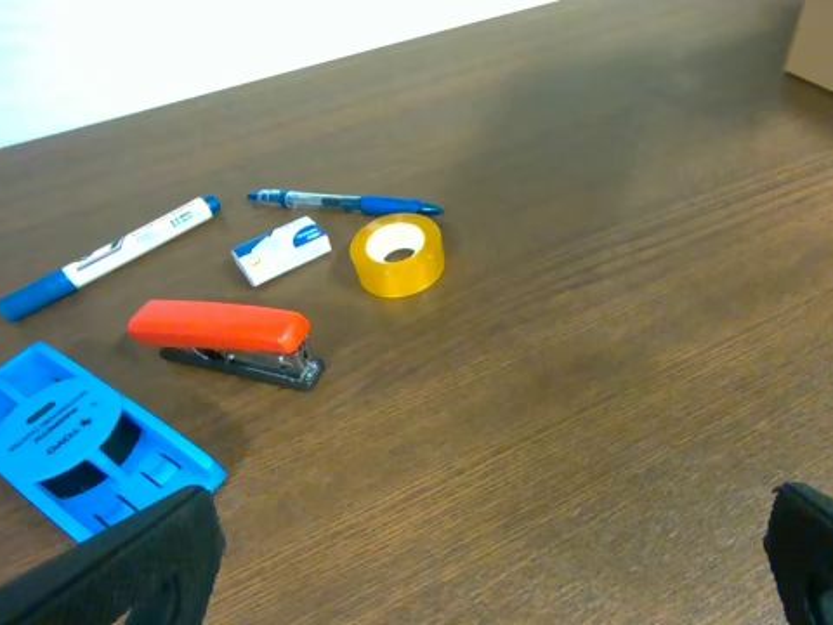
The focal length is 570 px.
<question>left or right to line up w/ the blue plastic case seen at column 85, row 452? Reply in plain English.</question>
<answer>It's left for the blue plastic case.</answer>
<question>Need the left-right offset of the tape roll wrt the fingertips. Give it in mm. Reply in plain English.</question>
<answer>For the tape roll: 59mm to the left.</answer>
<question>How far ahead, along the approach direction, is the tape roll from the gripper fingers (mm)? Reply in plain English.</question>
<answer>It's 239mm.</answer>
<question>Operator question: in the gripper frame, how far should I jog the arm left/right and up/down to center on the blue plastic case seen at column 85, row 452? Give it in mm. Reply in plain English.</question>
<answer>It's 174mm to the left and 83mm down.</answer>
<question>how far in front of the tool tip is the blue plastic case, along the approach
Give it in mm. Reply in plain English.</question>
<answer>Still 114mm.</answer>
